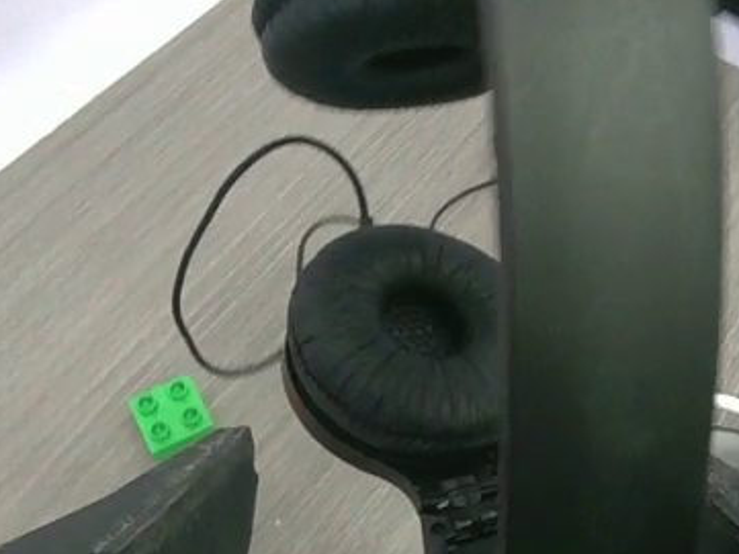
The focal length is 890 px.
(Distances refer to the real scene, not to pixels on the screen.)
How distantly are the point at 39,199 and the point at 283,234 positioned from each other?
14.2cm

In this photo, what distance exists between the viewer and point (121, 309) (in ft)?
1.61

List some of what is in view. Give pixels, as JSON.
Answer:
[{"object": "trailing cable", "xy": [179, 291]}]

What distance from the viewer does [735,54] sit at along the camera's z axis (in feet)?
1.96

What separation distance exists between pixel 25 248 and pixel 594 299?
1.577 ft

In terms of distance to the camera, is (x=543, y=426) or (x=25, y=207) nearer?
(x=543, y=426)

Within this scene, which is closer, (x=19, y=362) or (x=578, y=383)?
(x=578, y=383)

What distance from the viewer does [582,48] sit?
0.08 metres

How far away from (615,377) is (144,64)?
0.56 meters

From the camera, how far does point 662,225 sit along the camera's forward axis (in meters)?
0.08

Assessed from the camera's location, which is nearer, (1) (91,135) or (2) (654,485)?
(2) (654,485)

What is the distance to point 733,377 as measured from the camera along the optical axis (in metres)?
0.46

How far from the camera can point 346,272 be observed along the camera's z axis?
231 mm

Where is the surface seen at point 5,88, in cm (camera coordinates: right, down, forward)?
(-21.4, -11.0, 56.1)

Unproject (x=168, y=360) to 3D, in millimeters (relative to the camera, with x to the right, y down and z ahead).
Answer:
(-102, 45, 472)

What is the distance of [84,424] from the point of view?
1.484 ft

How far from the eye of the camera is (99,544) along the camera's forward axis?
96 mm
